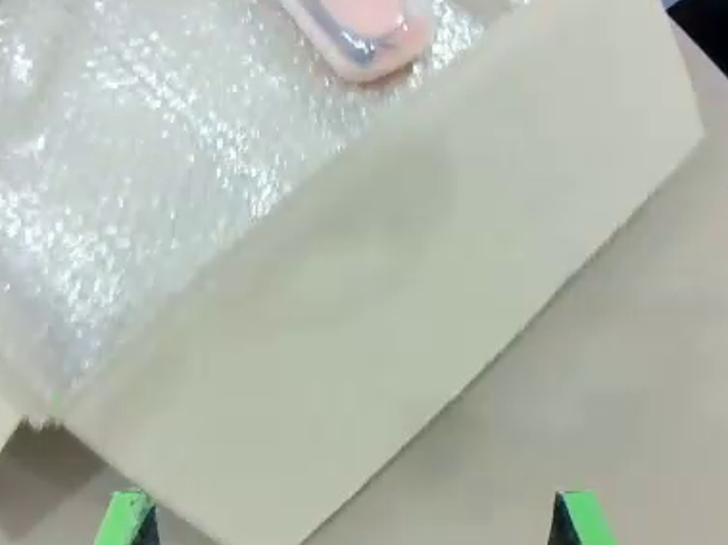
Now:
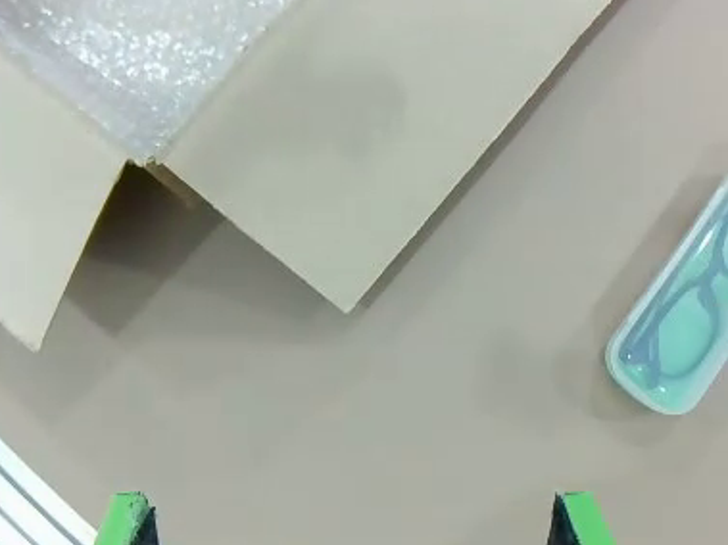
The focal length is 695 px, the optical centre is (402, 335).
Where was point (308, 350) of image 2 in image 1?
out of view
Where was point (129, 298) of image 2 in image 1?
[31, 506]
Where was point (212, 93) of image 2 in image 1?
[126, 346]
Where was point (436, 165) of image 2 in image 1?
[384, 428]
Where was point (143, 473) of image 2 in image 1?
out of view
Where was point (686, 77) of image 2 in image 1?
[680, 321]
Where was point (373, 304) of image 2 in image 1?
out of view
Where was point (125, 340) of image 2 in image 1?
out of view
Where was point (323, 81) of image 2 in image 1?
[262, 338]
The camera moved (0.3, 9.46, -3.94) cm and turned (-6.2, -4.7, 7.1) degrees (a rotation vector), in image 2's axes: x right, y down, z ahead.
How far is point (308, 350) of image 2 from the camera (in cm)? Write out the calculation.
Match in image 1: out of view, so can't triangulate
Depth by eye ≈ 38.0 cm
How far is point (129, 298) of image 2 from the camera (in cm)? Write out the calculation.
Match in image 1: (31, 506)
Lens distortion: too large to triangulate
Depth by eye ≈ 37.7 cm
